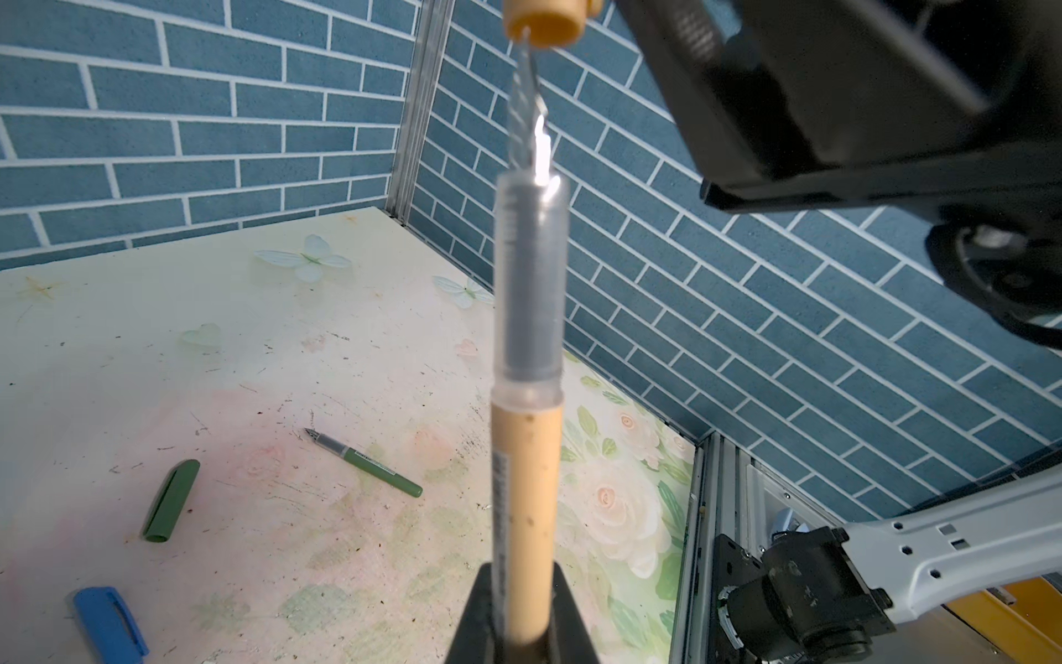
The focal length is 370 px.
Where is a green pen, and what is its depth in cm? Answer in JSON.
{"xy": [326, 441], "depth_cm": 36.2}
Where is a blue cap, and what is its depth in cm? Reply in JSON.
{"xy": [105, 616], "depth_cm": 22.9}
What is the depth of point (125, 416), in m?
0.310
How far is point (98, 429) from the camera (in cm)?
29.7
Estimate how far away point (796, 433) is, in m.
0.601
